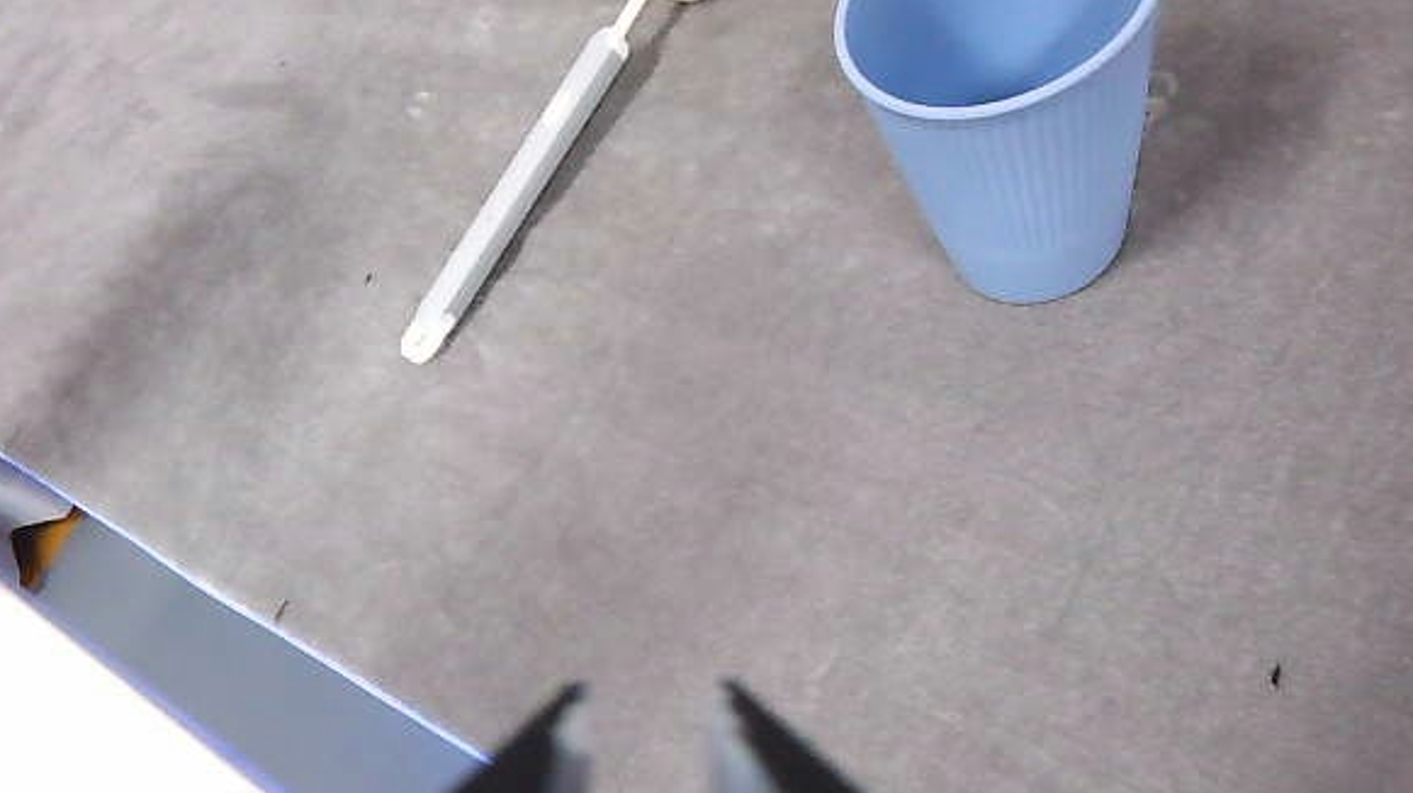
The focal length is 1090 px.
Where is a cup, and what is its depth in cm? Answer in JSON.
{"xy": [993, 37], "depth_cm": 33.9}
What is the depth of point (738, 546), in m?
0.368
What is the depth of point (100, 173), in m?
0.616
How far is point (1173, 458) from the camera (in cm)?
32.4
